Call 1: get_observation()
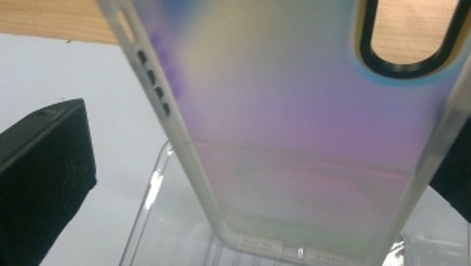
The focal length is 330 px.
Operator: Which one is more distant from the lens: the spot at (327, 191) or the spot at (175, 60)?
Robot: the spot at (327, 191)
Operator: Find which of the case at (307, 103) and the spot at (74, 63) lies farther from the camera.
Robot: the spot at (74, 63)
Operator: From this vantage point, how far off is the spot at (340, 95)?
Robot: about 8.0 centimetres
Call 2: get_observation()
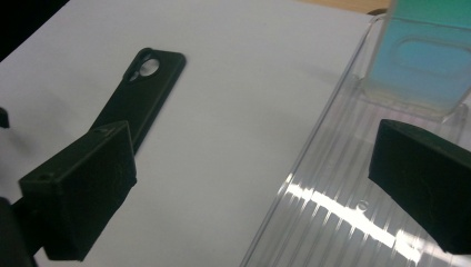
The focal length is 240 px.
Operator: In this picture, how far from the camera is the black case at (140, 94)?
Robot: about 30.2 centimetres
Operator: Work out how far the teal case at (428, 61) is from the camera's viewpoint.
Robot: about 18.6 centimetres
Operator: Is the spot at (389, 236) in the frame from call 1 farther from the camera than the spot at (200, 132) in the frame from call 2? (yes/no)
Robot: no
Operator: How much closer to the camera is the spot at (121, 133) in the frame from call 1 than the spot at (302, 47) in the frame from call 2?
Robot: 6.8 centimetres
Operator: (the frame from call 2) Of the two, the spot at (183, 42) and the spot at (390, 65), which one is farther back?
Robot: the spot at (183, 42)
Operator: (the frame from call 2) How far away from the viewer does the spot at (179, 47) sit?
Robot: about 34.0 centimetres
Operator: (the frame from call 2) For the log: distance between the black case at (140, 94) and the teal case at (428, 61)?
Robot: about 29.3 centimetres
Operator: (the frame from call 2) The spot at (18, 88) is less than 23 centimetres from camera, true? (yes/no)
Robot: no
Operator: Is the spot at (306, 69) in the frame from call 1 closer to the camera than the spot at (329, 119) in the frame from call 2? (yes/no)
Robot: yes
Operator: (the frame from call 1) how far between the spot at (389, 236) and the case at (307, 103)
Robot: about 7.8 centimetres
